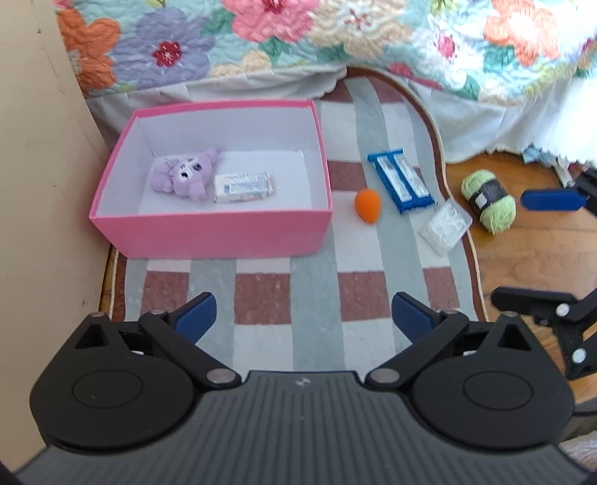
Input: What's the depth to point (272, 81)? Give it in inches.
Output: Maybe 17.2 in.
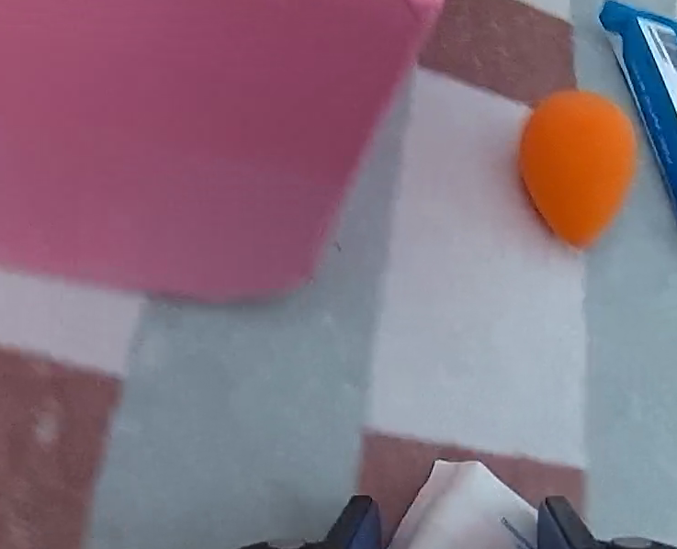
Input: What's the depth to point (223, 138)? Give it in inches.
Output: Maybe 4.7 in.
